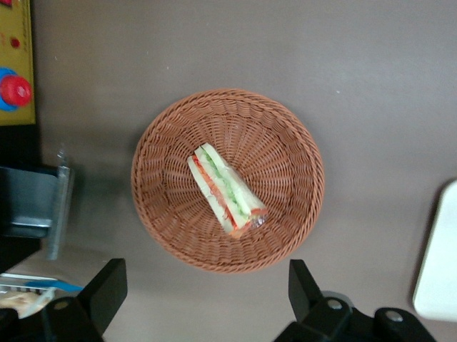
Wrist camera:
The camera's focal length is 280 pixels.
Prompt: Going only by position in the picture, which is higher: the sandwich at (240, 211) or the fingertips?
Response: the sandwich at (240, 211)

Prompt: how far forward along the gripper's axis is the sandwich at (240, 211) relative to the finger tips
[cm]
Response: around 19.5 cm

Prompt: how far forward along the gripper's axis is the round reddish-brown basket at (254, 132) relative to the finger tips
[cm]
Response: around 28.8 cm

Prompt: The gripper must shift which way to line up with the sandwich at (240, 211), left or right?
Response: right

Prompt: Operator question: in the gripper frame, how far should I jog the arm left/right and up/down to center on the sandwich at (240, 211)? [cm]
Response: 2.6 cm right; 2.9 cm down

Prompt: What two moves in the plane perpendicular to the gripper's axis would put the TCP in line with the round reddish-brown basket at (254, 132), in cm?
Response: 5.2 cm right; 7.3 cm up

